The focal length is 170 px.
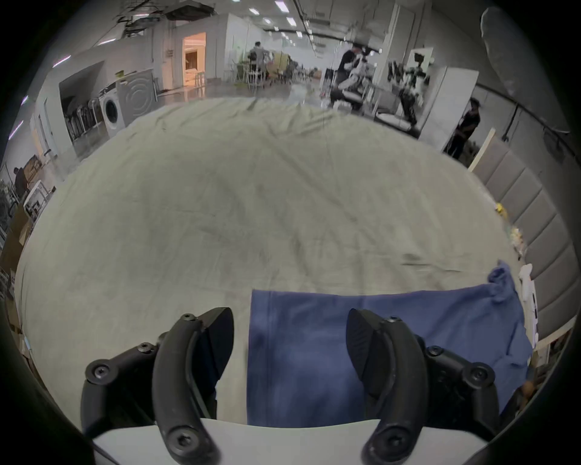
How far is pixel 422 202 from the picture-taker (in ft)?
0.862

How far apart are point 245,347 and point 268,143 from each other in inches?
13.05

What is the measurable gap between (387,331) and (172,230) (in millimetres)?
215

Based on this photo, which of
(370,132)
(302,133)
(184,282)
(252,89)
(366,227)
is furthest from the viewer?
(252,89)

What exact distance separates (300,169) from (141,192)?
0.261 meters

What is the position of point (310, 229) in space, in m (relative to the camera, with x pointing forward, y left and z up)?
(0.189, -0.022, 0.004)

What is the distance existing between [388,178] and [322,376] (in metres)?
0.333

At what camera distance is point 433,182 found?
33.4cm

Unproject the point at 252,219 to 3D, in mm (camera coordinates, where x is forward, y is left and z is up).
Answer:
(189, 43, 16)

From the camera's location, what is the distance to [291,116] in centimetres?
45.9

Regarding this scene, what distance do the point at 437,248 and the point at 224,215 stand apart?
30.1cm

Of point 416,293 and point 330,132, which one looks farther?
point 330,132

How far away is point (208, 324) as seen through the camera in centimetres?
7.8

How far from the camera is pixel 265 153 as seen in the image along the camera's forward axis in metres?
0.284

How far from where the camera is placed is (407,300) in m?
0.142

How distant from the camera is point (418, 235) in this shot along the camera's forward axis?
0.680 feet

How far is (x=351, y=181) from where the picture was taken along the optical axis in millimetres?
260

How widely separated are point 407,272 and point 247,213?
0.653ft

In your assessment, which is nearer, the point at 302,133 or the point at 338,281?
the point at 338,281

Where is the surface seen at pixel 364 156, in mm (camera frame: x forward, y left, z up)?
(334, -163, 170)

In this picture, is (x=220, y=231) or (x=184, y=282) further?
(x=220, y=231)

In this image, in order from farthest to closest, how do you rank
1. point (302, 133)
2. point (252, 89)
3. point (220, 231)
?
1. point (252, 89)
2. point (302, 133)
3. point (220, 231)

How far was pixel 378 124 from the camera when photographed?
587 millimetres
